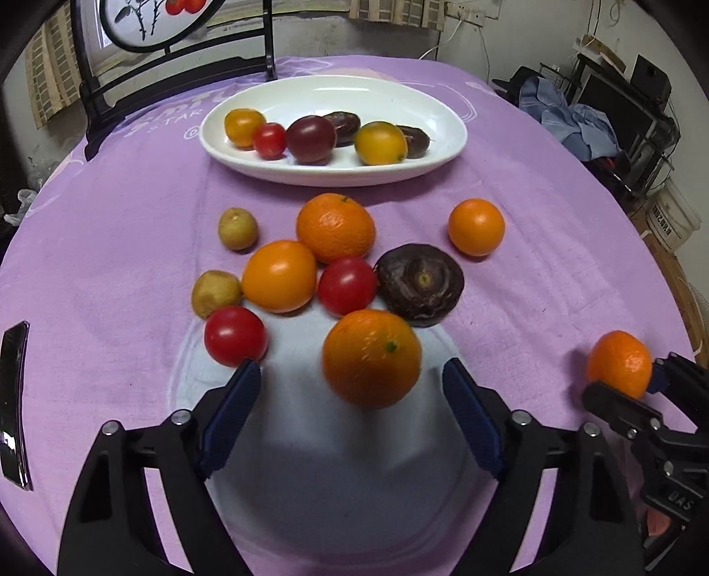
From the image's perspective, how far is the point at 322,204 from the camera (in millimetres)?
138

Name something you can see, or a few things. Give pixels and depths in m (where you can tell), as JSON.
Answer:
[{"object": "lone orange", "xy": [475, 227], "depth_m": 0.148}, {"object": "dark phone", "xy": [14, 403]}, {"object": "dark wrinkled fruit", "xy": [420, 285], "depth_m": 0.132}, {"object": "white oval plate", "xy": [337, 175], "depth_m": 0.157}]

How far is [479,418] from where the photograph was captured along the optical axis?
7.6 centimetres

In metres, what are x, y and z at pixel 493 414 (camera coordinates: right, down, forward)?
(0.046, 0.040, 0.072)

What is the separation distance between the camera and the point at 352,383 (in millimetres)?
102

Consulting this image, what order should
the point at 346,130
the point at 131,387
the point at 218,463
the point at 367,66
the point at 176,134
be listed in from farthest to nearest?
the point at 367,66
the point at 176,134
the point at 346,130
the point at 131,387
the point at 218,463

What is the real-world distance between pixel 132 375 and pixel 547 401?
0.24 meters

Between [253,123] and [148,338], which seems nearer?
[148,338]

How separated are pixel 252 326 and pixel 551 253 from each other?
0.22m

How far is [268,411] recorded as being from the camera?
0.376ft

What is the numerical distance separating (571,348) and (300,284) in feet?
0.58

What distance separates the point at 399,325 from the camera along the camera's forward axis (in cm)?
11.0

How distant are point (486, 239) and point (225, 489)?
0.20 metres

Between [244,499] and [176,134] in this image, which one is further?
[176,134]

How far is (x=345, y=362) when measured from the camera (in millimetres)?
103

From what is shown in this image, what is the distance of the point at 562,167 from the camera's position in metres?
0.26

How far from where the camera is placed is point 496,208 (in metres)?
0.15

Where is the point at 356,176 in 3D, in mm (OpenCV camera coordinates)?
(3, -71, 158)
